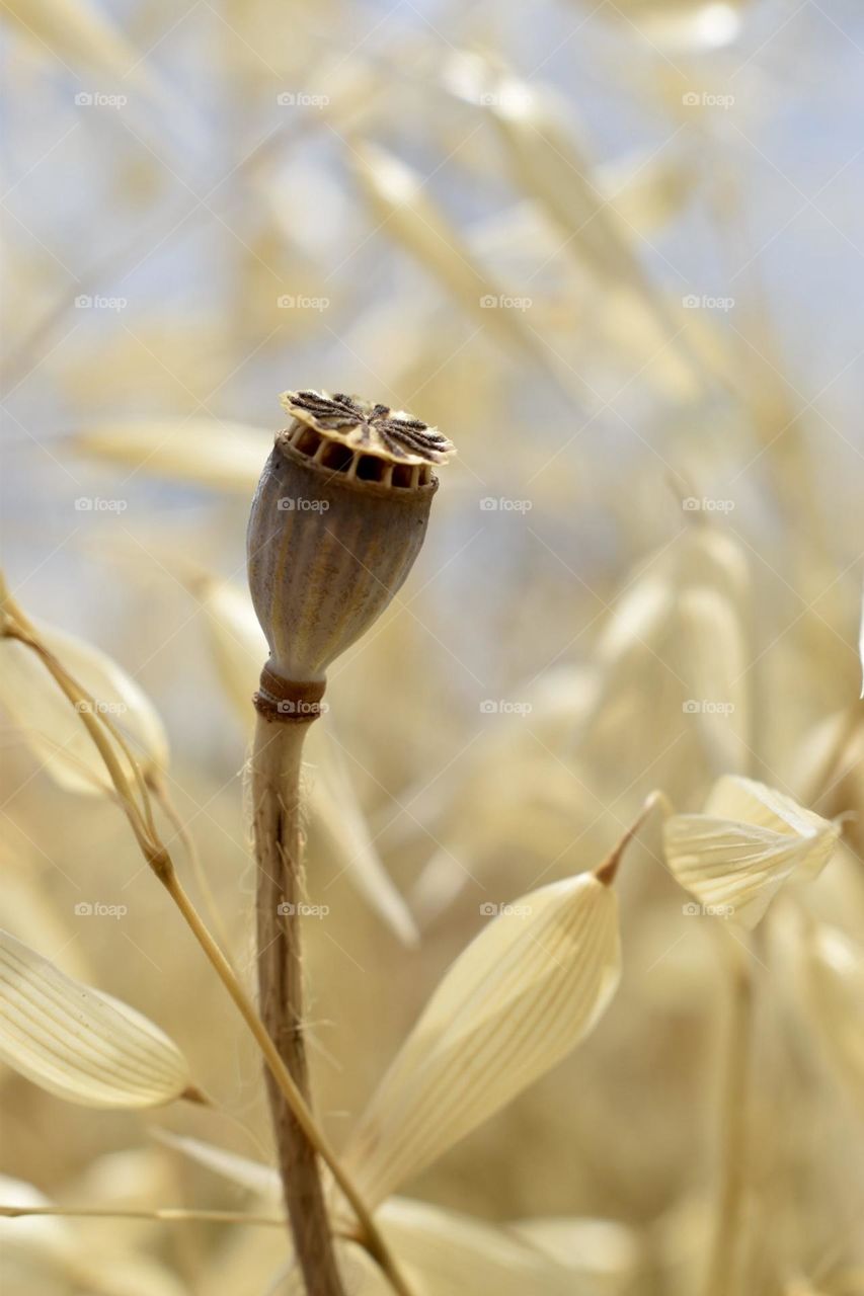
How far away does the poppy seed pod at (332, 535) sit from the point where this was shot?
A) 5.6 cm B) 1.8 cm C) 9.9 cm D) 3.1 cm
C
Along the viewing direction, how far away is point (284, 716)?
A) 3.5 cm B) 6.0 cm C) 10.2 cm D) 2.1 cm
C
Camera-to-point (324, 469) range?
A) 3.8 cm B) 6.1 cm C) 9.8 cm D) 15.9 cm
C
Judging from the image, how far is the poppy seed pod at (332, 535) from point (324, 469)?
0.3 cm
From the camera, how far is point (370, 518)?
A) 9.8 cm B) 4.9 cm
A
From point (370, 518), how far is point (284, 716)?
1.2 cm
What is the depth value of point (372, 521)?
A) 6.8 cm B) 9.8 cm
B
